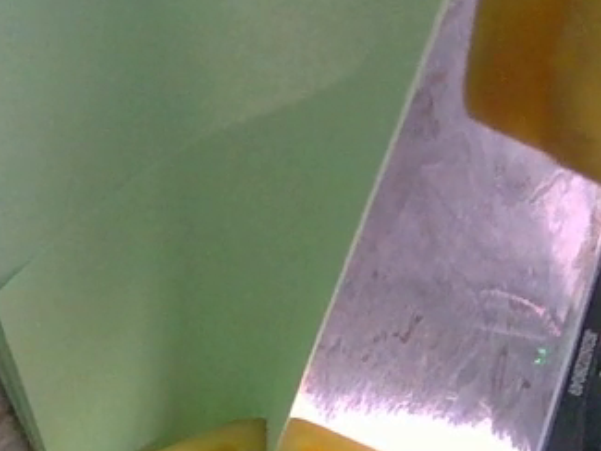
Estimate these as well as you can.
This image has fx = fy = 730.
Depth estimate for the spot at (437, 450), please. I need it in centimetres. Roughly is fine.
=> Estimated at 19 cm.
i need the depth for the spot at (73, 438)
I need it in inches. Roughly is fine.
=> About 3 in.
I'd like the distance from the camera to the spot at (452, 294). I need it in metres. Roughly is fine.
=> It's about 0.19 m away.
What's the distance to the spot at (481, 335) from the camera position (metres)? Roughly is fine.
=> About 0.22 m.
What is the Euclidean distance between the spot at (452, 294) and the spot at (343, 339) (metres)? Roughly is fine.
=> I get 0.06 m.
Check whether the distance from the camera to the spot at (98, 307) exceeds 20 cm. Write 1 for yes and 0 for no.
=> 0
